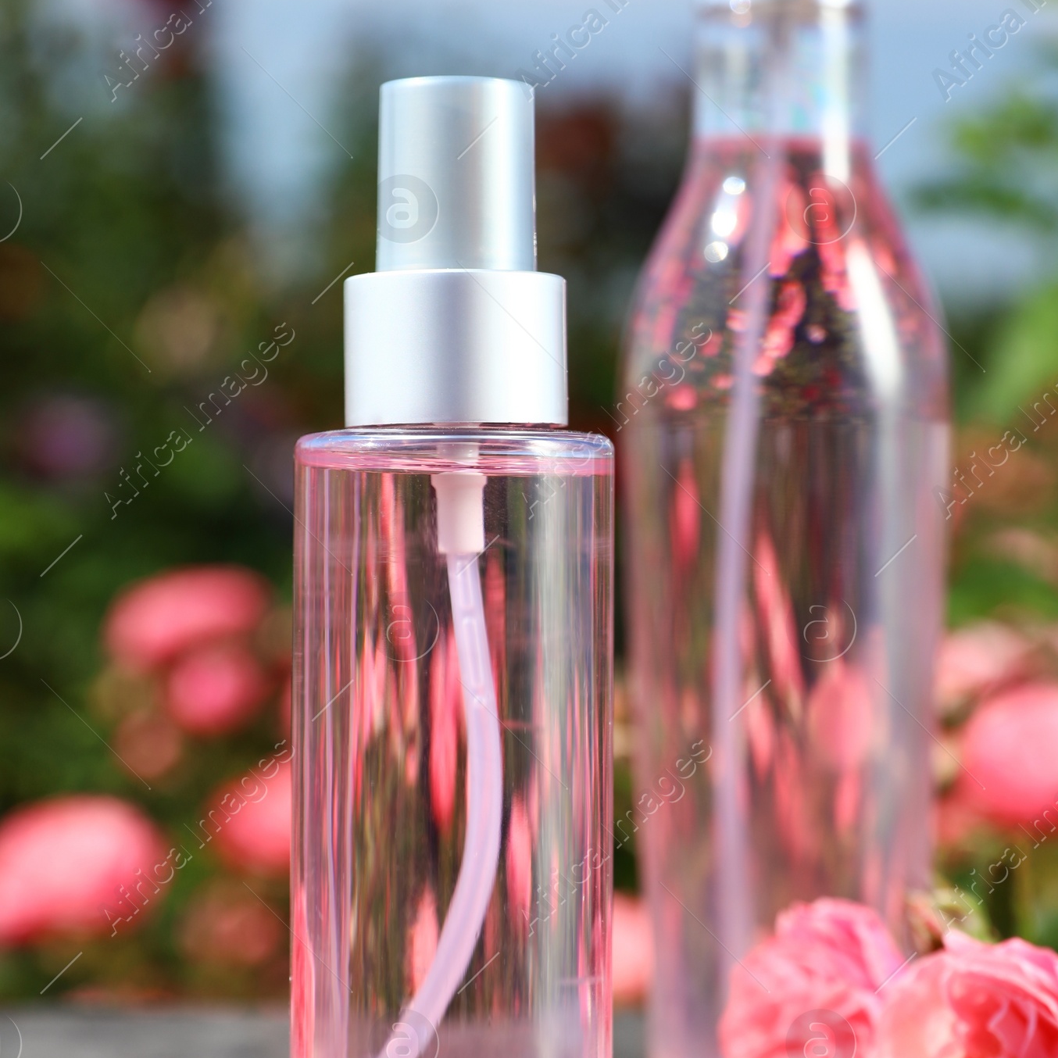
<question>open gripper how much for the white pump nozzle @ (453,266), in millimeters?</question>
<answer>It measures about 25 millimeters.</answer>
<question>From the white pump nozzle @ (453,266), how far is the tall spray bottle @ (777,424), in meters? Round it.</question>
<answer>Roughly 0.09 meters in a straight line.</answer>
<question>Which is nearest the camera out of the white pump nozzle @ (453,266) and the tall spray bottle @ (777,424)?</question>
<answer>The white pump nozzle, by the look of it.</answer>
